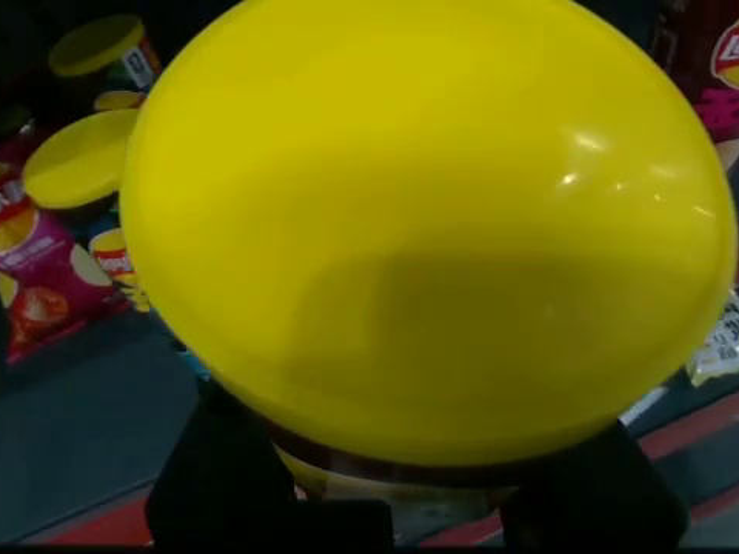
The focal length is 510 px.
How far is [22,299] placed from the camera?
43.1 cm

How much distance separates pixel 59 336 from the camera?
0.458 m

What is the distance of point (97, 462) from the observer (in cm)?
38.6

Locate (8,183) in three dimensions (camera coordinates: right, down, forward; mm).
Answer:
(-301, -78, 410)

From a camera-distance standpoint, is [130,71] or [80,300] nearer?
[130,71]

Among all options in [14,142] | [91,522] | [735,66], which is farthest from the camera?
[14,142]

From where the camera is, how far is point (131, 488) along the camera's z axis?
370 millimetres

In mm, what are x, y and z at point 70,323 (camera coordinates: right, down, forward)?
(-276, 43, 453)

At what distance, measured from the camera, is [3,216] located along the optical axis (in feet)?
1.329

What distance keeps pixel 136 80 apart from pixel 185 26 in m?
0.113

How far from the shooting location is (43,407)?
425 mm

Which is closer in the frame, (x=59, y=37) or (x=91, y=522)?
(x=91, y=522)

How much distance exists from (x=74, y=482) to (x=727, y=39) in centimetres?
51.1

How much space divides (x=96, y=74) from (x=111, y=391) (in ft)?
0.831

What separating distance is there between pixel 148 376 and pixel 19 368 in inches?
5.47

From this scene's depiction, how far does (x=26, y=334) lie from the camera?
1.486 ft

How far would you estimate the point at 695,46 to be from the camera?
0.940 feet
